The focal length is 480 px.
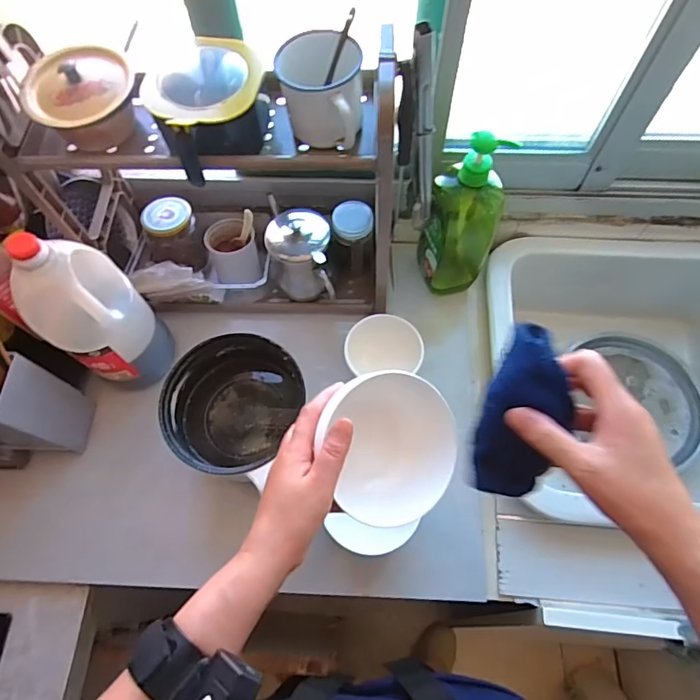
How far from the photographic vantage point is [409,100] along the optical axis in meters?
0.477

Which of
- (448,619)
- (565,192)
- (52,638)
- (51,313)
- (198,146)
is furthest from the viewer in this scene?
(448,619)

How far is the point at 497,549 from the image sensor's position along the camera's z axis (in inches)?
25.70

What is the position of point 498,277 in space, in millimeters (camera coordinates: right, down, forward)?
(238, -116, 773)

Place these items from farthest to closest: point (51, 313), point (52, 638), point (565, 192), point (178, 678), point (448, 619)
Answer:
point (448, 619), point (565, 192), point (52, 638), point (51, 313), point (178, 678)

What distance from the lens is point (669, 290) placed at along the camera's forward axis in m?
0.947

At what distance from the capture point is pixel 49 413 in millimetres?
608

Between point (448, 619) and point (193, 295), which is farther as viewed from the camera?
point (448, 619)

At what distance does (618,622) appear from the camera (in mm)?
563

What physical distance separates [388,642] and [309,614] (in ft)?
0.713

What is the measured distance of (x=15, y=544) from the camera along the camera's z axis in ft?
2.205

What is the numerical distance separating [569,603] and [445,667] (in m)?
0.820

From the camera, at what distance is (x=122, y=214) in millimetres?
766

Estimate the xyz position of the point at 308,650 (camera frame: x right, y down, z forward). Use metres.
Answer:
(-0.107, 0.773, 1.251)

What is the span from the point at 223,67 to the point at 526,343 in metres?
0.400

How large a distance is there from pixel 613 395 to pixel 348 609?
47.66 inches

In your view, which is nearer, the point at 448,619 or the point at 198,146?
the point at 198,146

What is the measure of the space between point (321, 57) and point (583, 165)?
0.438m

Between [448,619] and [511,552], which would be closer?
[511,552]

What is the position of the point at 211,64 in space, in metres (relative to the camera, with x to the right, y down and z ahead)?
(-0.142, -0.292, 0.487)

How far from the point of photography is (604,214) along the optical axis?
762 mm

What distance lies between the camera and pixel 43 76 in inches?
18.83

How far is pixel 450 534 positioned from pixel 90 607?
1.645 feet
